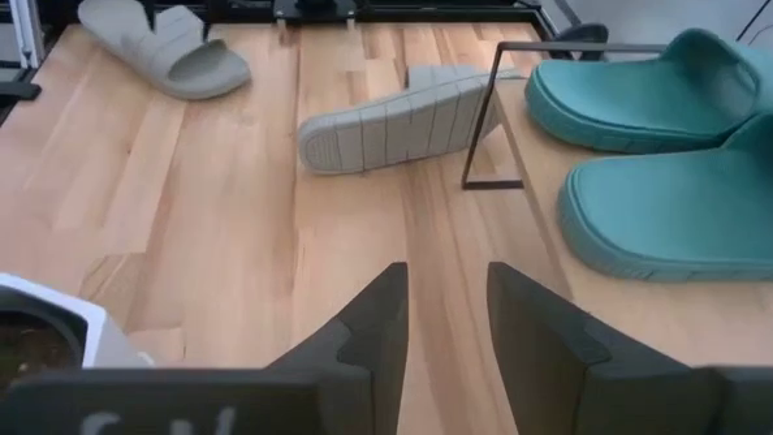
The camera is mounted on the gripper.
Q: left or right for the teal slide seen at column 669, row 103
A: right
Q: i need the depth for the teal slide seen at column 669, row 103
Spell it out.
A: thirty-two centimetres
